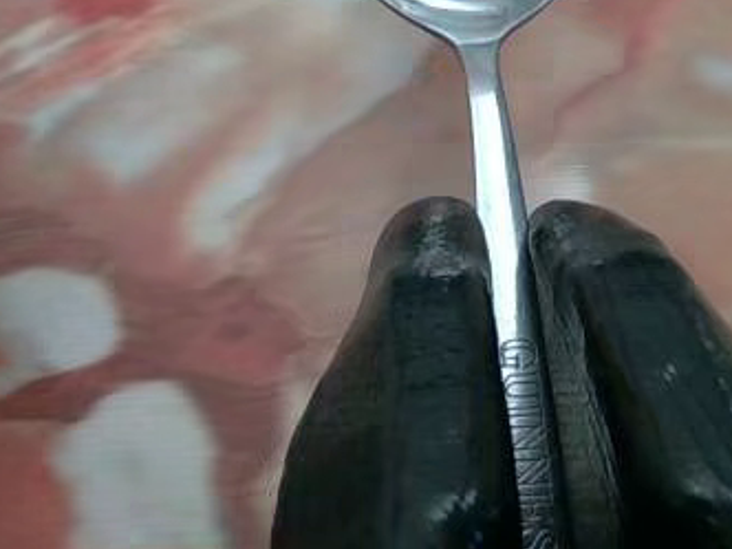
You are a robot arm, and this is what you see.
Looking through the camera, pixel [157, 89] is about 18.9 centimetres away.
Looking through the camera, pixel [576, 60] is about 18.7 centimetres away.
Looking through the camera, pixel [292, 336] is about 14.6 centimetres away.
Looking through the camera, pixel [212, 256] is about 15.8 centimetres away.
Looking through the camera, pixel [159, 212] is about 16.6 centimetres away.
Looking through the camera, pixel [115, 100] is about 18.7 centimetres away.
